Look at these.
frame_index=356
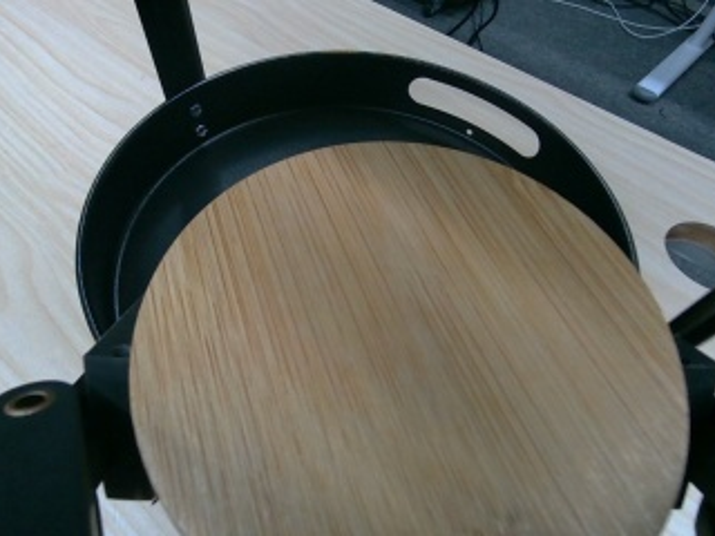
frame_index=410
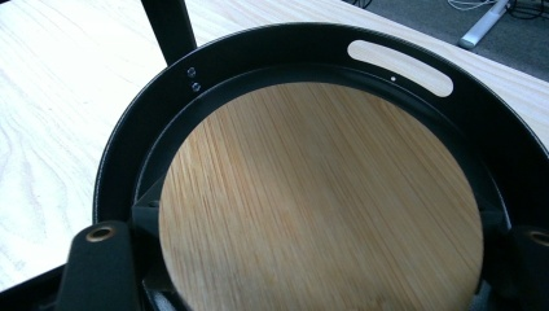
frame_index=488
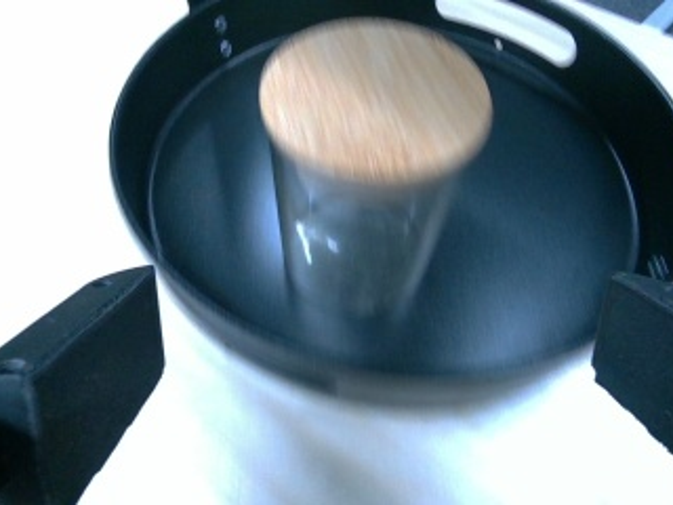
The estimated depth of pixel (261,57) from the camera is 27.9 centimetres.
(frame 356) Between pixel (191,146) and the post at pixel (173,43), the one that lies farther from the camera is pixel (191,146).
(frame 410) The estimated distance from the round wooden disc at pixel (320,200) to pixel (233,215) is 2.1 centimetres.
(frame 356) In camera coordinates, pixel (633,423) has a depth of 6.6 centimetres.
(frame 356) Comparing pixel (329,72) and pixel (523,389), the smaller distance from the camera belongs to pixel (523,389).
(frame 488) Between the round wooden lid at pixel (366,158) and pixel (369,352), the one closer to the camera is the round wooden lid at pixel (366,158).
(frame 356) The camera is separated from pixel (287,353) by 6.7 centimetres.
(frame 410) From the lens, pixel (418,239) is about 6.4 centimetres away.
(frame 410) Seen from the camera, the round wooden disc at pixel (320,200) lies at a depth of 6.9 centimetres.
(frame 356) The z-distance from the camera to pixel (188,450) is 6.0 centimetres.
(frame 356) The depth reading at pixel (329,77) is 30.4 centimetres.
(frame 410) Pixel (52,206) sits 17.8 centimetres from the camera.
